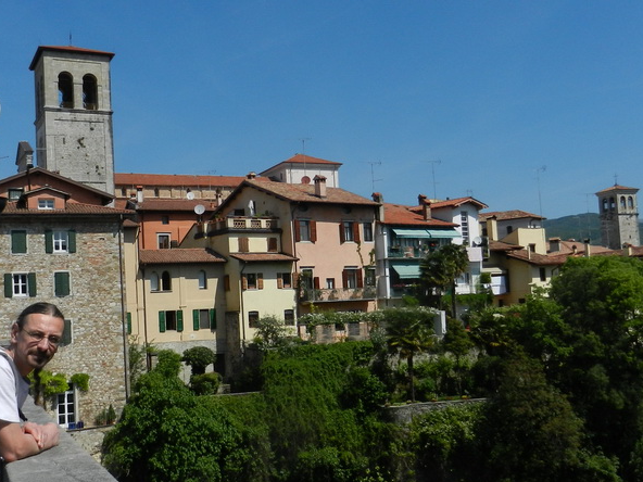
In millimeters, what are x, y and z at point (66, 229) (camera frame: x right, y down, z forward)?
(-11659, -511, 32622)

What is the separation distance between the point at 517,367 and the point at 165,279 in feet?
62.2

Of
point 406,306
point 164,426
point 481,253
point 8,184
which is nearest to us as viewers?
point 164,426

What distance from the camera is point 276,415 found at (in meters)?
31.2

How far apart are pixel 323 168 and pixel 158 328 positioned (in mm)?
35134

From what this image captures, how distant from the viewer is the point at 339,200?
44784mm

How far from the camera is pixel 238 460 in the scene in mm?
28635

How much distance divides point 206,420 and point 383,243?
2170cm

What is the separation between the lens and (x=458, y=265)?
45260 millimetres

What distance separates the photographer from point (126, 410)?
29596mm

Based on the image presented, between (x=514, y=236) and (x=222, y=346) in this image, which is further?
(x=514, y=236)

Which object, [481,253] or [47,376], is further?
[481,253]

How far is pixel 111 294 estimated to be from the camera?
33065 millimetres

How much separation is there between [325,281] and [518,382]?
1512cm

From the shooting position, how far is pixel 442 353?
37.0 metres

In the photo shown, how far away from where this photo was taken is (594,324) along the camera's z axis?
34.5m

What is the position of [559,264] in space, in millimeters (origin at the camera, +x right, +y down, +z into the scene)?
(18385, 1835, 56062)

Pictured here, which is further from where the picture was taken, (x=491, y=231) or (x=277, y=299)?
(x=491, y=231)

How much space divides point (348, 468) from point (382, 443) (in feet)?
6.67

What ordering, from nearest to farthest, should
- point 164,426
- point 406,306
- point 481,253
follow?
point 164,426, point 406,306, point 481,253

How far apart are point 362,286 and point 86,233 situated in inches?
721

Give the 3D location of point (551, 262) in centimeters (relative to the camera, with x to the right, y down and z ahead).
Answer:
(1781, 168, 5636)

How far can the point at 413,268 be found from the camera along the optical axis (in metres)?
46.6
